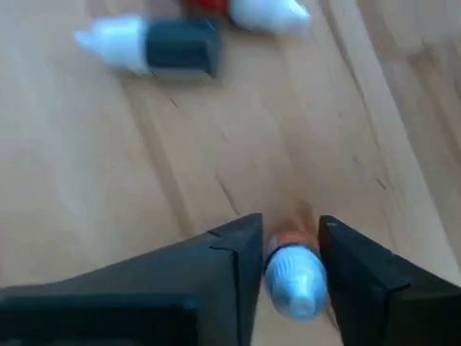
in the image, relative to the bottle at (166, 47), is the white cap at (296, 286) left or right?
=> right
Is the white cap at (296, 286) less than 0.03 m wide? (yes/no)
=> yes
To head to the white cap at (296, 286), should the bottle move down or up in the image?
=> down
